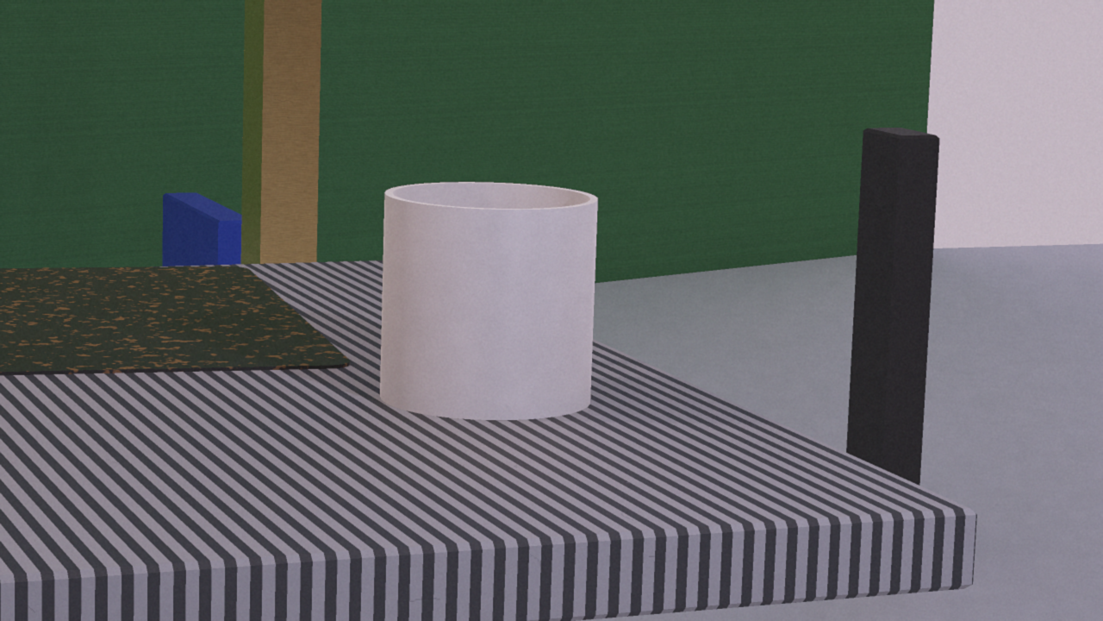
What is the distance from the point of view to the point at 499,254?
1.040 m

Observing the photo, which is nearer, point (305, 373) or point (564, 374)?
point (564, 374)

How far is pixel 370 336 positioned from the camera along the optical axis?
1.219 meters

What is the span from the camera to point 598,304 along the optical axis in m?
5.612

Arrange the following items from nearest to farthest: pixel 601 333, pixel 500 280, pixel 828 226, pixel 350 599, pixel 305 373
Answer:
1. pixel 350 599
2. pixel 500 280
3. pixel 305 373
4. pixel 601 333
5. pixel 828 226

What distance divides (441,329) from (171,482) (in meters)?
0.154

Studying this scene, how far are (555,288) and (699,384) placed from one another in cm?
376.1

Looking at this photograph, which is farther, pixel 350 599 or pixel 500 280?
pixel 500 280

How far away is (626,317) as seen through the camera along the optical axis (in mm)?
5458

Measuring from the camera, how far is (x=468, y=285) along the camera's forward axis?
41.04 inches

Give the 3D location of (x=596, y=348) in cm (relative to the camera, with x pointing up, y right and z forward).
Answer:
(-1.7, 2.0, 120.8)

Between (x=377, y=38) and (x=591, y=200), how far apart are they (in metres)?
4.360

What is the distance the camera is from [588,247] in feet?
3.494

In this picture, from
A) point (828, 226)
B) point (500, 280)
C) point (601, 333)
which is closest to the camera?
point (500, 280)

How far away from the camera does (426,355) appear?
3.455 ft

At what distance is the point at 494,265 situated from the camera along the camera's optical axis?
1.041m

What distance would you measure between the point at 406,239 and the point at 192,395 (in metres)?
0.108

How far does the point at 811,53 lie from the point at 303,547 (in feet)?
17.887

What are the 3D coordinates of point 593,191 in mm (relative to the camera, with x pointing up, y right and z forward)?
(255, 89, 5837)

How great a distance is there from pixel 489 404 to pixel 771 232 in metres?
5.205

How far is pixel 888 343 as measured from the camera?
11.643 ft

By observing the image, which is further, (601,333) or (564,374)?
(601,333)

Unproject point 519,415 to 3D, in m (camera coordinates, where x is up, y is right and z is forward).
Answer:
(-0.040, -0.012, 1.053)
